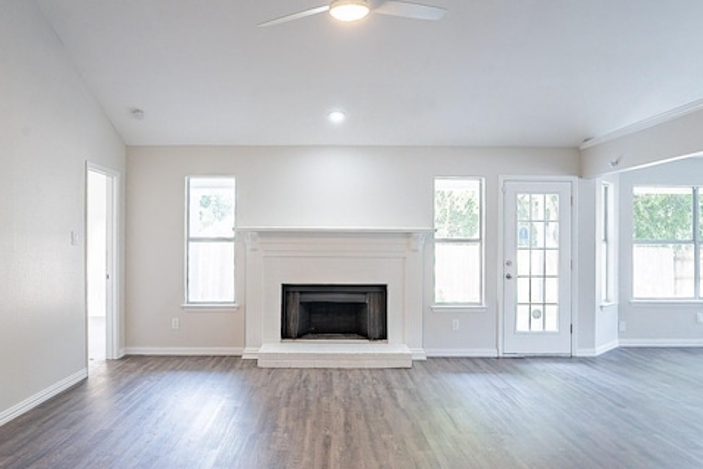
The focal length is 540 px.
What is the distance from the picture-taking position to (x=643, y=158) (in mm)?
5463

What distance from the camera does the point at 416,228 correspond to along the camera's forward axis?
629 cm

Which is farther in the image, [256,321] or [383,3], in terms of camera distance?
[256,321]

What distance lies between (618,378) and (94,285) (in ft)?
29.8

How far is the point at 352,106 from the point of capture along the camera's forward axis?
578 cm

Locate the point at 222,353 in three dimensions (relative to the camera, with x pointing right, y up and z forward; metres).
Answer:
(-1.55, -1.44, 6.43)

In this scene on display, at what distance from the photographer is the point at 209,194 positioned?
666cm

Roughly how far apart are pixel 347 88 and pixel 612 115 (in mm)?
2786

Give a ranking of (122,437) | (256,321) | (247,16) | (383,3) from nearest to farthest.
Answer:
1. (383,3)
2. (122,437)
3. (247,16)
4. (256,321)

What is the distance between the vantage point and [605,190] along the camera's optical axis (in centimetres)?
708

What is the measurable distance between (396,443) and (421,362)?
8.71 feet

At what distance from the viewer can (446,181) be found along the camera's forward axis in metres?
6.68

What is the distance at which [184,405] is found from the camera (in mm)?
4378

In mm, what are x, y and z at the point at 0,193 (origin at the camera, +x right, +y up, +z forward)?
(-2560, 295, 3980)

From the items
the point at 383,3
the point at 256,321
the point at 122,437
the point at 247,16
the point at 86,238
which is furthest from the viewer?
the point at 256,321

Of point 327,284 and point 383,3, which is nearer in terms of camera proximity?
point 383,3

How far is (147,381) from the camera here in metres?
5.18

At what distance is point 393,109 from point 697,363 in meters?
4.50

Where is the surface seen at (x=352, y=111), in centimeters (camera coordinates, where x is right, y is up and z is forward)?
(1, 132, 586)

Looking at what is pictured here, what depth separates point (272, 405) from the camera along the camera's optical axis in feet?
14.4

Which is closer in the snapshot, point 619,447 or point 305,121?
point 619,447

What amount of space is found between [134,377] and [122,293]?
4.32ft

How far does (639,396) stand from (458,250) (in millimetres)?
2608
